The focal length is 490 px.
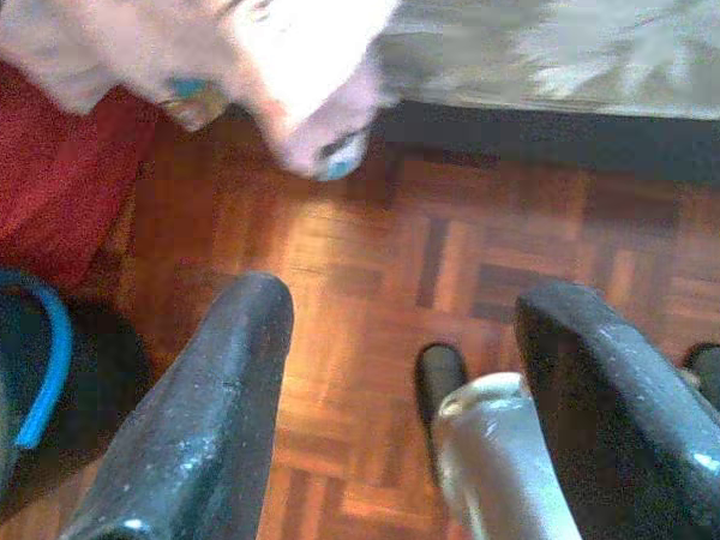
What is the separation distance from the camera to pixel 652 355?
6.8 centimetres

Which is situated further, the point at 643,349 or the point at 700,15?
the point at 700,15

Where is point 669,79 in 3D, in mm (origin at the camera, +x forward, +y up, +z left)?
(374, 149, -242)

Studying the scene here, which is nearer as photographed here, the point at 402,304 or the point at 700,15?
the point at 700,15

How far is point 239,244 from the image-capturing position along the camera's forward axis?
0.697 metres

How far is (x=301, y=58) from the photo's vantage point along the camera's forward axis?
270 millimetres

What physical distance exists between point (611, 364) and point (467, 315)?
1.952ft

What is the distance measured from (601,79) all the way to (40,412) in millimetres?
564

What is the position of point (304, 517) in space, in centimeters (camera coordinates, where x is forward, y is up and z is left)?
(67.4, -34.8, 7.9)

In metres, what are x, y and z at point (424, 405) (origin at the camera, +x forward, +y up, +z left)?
(0.624, -0.175, -0.082)

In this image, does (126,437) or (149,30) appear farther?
(149,30)

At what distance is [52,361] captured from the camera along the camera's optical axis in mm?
466

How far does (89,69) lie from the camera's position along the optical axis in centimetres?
45.5

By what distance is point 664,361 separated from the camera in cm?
6.7

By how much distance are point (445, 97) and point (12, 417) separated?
48.5cm

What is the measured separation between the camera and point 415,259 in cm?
66.1

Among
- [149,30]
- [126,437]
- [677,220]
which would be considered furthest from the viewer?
[677,220]

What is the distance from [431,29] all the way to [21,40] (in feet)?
1.132

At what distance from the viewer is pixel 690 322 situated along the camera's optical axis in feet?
2.038

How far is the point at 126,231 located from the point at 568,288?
74.0 cm

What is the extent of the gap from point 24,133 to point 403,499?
63.5cm

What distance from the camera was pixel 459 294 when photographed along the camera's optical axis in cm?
65.3

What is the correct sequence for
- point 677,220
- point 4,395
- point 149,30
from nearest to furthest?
point 149,30 → point 4,395 → point 677,220
